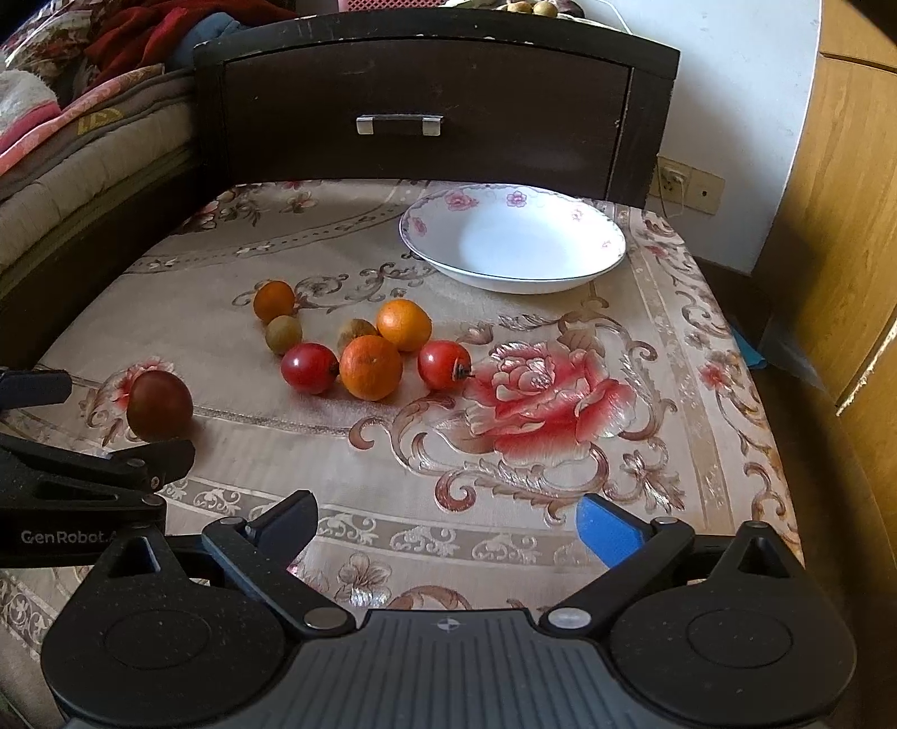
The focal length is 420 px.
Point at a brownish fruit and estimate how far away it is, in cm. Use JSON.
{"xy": [160, 403], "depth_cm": 18.5}
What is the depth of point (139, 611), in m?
0.046
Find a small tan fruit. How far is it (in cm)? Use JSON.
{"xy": [356, 327], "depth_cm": 24.5}
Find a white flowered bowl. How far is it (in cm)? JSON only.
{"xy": [509, 239], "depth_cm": 35.2}
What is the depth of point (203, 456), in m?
0.201
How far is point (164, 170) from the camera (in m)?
0.381
